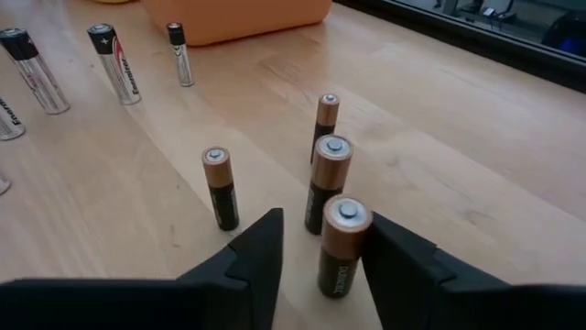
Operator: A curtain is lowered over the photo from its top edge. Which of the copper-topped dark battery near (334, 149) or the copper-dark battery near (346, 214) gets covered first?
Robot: the copper-topped dark battery
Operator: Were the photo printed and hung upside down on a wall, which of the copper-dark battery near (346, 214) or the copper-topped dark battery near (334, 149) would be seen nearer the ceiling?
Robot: the copper-dark battery
